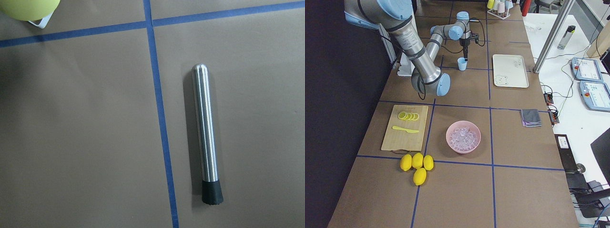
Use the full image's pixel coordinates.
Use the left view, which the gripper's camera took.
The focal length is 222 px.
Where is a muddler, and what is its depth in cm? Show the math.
Location: (206, 138)
Edge pixels: (202, 64), (212, 205)
Span in pixels = √((212 - 202)² + (205 - 64)²) = 141 px
Actual span ≈ 20.9 cm
Depth = focal length · actual span / span in pixels = 222 · 20.9 / 141 = 32.9 cm
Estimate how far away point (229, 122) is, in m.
0.341
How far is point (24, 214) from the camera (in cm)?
34.8
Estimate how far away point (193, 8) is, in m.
0.321
